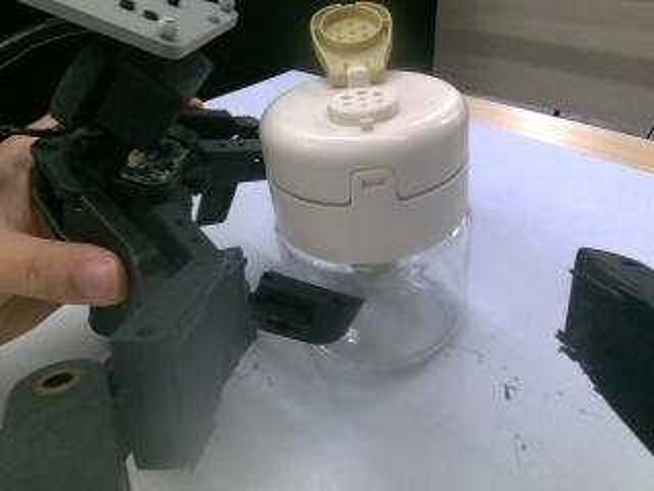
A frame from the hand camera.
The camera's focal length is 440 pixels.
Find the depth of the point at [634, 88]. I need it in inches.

~46.2 in

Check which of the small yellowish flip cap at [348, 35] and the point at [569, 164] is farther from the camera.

the point at [569, 164]

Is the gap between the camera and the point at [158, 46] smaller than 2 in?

no

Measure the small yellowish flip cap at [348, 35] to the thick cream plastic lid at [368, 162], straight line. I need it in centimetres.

~6.5 cm

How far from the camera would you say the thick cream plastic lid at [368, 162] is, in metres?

~0.138 m

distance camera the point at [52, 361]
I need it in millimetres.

~240 mm

